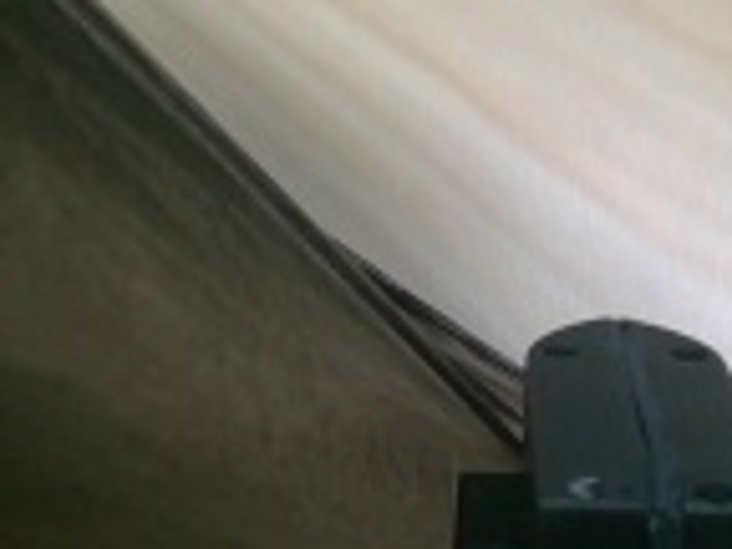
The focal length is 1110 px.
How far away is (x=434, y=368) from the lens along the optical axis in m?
0.170

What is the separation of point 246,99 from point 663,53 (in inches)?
3.06

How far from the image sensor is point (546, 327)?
168 millimetres

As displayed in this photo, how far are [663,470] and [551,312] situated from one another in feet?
0.296

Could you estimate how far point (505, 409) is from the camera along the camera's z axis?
0.164 meters

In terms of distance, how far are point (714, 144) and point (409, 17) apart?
6.7cm

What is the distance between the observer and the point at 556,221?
0.588 ft

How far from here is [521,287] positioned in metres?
0.174

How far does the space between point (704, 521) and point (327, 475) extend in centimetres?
7.6

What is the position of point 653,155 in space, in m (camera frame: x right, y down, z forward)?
(0.048, -0.020, 0.182)

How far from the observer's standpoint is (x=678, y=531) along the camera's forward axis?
7.4cm

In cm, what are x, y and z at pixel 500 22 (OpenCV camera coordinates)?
(2.6, -4.7, 20.9)

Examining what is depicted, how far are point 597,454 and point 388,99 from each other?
0.428 ft

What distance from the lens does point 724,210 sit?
17.2 centimetres

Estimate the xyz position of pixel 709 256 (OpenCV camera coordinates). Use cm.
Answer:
(5.4, -0.3, 16.7)

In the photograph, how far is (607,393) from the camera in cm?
9.5

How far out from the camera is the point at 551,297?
0.171m
